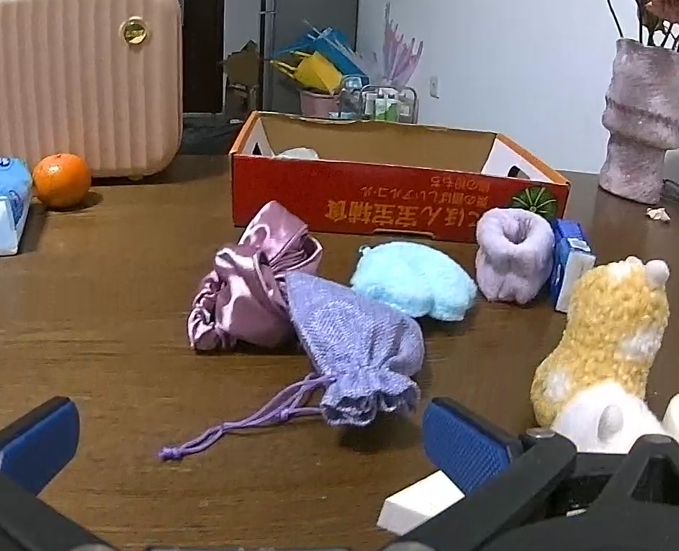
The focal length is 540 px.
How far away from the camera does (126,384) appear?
282 millimetres

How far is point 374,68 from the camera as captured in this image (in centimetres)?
271.8

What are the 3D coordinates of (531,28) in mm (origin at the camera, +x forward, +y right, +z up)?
(1339, 560, 678)

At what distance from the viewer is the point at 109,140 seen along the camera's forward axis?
54.9cm

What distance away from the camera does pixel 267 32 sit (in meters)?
2.904

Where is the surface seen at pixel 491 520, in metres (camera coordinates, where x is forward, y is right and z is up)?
(0.072, 0.023, -0.036)

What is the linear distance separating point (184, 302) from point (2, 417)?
6.12 inches

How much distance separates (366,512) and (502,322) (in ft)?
0.680

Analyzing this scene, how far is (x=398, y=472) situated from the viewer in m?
0.249

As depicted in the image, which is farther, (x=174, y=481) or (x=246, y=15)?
(x=246, y=15)

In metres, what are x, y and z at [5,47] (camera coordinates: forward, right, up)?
(0.465, -0.352, 0.252)

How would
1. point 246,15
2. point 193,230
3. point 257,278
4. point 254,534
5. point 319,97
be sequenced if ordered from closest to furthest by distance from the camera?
point 254,534
point 257,278
point 193,230
point 319,97
point 246,15

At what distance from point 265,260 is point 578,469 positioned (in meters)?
0.252

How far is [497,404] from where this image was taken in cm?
30.3

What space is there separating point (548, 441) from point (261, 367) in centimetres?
23.4

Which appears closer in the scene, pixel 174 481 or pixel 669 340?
pixel 174 481

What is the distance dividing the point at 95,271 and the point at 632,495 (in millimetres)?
397

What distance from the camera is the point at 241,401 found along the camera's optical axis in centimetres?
28.3

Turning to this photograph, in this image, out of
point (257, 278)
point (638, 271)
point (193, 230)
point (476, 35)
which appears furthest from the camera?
point (476, 35)

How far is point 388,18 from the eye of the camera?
2452mm

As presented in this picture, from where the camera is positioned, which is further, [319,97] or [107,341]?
[319,97]

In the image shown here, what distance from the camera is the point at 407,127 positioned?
0.677 metres

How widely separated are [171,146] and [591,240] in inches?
19.21
